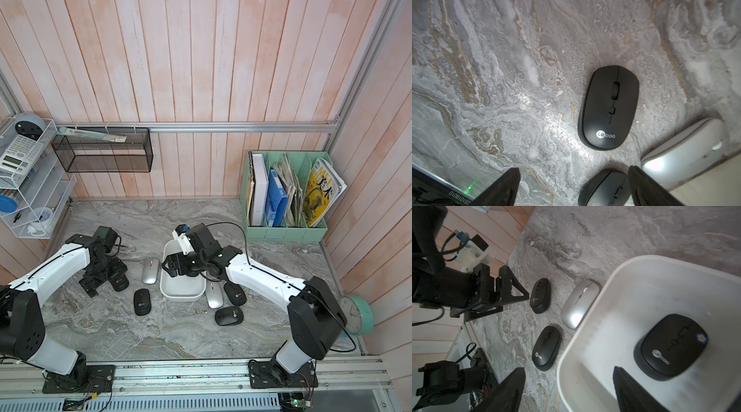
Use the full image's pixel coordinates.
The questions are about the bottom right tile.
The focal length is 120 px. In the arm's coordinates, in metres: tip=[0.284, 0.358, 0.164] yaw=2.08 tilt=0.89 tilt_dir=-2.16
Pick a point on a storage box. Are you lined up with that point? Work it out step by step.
Storage box: pixel (616, 298)
Spot straight below the gripper: (607, 358)
Gap right in the picture ≈ 0.028 m
Gap up in the picture ≈ 0.106 m
Picture right, in the arm's axes = (cos(yaw), sin(yaw)) = (cos(2.08), sin(2.08)) = (-0.487, 0.873)
Picture up, in the arm's axes = (-sin(yaw), cos(yaw)) = (-0.873, -0.487)
Move = gap right · picture right + gap up · picture up = 0.028 · (-0.487, 0.873) + 0.106 · (-0.873, -0.487) = (-0.106, -0.027) m
New position = tip + move = (0.284, 0.358) + (-0.106, -0.027) = (0.178, 0.331) m
Distance to move = √((-0.106)² + (-0.027)²) = 0.109 m
Lined up (within 0.02 m)? 0.109 ≥ 0.02, so no
